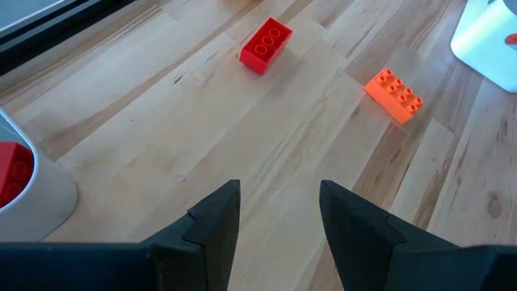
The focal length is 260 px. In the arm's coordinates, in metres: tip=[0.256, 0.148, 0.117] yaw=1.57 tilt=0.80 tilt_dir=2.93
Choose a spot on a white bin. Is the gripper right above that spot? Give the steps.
White bin: at (38, 210)
Where the gripper would land: (240, 232)
Error right in the picture: about -0.129 m
Error up in the picture: about 0.002 m
Picture right, in the arm's axes = (cos(yaw), sin(yaw)) = (cos(1.57), sin(1.57)) = (0.001, 1.000)
Picture up, in the arm's axes = (-sin(yaw), cos(yaw)) = (-1.000, 0.001)
Move = error right * picture right + error up * picture up = -0.129 * (0.001, 1.000) + 0.002 * (-1.000, 0.001) = (-0.002, -0.129) m
New position = tip + move = (0.256, 0.148) + (-0.002, -0.129) = (0.254, 0.019) m
Length of the move = sqrt((-0.002)^2 + (-0.129)^2) = 0.129 m
Lined up (within 0.02 m)? 0.129 >= 0.02, so no
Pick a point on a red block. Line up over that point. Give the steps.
Red block: at (262, 48)
Where the gripper would land: (240, 232)
Error right in the picture: about 0.015 m
Error up in the picture: about 0.190 m
Picture right, in the arm's axes = (cos(yaw), sin(yaw)) = (cos(1.57), sin(1.57)) = (0.001, 1.000)
Picture up, in the arm's axes = (-sin(yaw), cos(yaw)) = (-1.000, 0.001)
Move = error right * picture right + error up * picture up = 0.015 * (0.001, 1.000) + 0.190 * (-1.000, 0.001) = (-0.190, 0.015) m
New position = tip + move = (0.256, 0.148) + (-0.190, 0.015) = (0.066, 0.163) m
Length of the move = sqrt((-0.190)^2 + 0.015^2) = 0.191 m
Lined up before the move (within 0.02 m)? 0.191 >= 0.02, so no
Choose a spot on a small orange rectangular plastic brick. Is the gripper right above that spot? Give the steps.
Small orange rectangular plastic brick: at (396, 97)
Where the gripper would land: (240, 232)
Error right in the picture: about 0.176 m
Error up in the picture: about 0.153 m
Picture right, in the arm's axes = (cos(yaw), sin(yaw)) = (cos(1.57), sin(1.57)) = (0.001, 1.000)
Picture up, in the arm's axes = (-sin(yaw), cos(yaw)) = (-1.000, 0.001)
Move = error right * picture right + error up * picture up = 0.176 * (0.001, 1.000) + 0.153 * (-1.000, 0.001) = (-0.153, 0.176) m
New position = tip + move = (0.256, 0.148) + (-0.153, 0.176) = (0.103, 0.324) m
Length of the move = sqrt((-0.153)^2 + 0.176^2) = 0.233 m
Lined up (within 0.02 m)? 0.233 >= 0.02, so no
